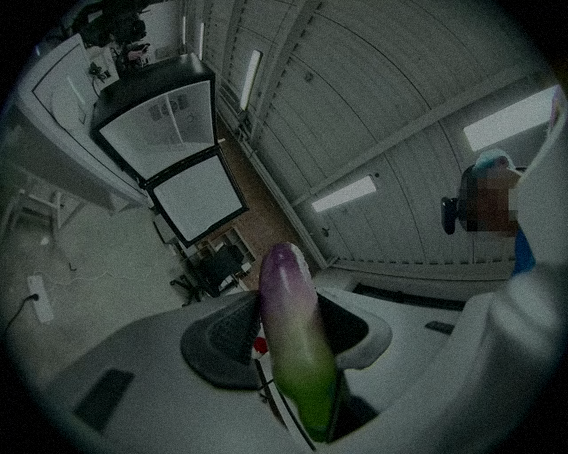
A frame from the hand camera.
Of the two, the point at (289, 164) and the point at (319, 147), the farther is the point at (289, 164).
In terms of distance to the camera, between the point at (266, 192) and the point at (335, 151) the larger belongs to the point at (266, 192).
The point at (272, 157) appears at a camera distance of 3.09 m.
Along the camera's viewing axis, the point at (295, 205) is 3.17 m out.
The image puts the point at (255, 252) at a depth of 3.00 m.
